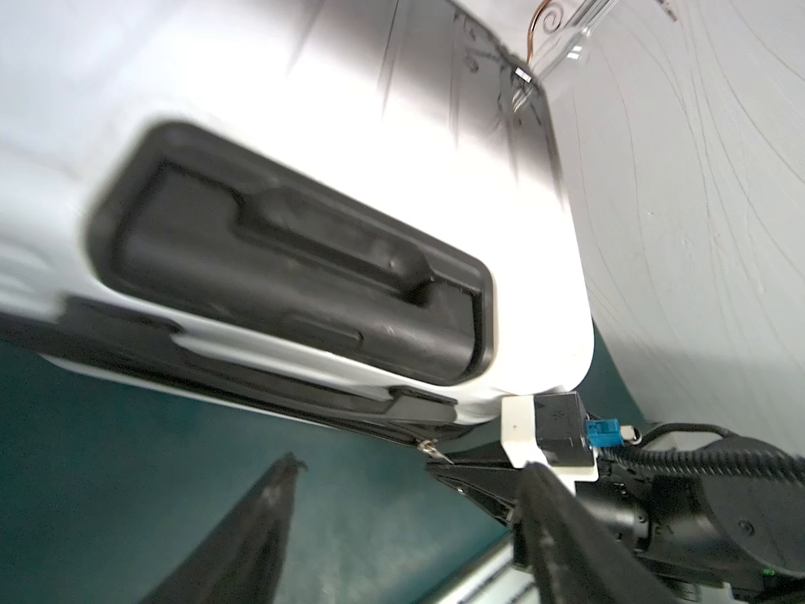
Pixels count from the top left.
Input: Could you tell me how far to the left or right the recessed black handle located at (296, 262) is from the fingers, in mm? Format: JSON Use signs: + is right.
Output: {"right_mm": -50}
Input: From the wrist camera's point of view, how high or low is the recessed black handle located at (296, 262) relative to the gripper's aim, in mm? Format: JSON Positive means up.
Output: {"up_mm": 33}
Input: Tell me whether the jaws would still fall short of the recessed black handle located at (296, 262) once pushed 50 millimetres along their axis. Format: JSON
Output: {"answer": true}
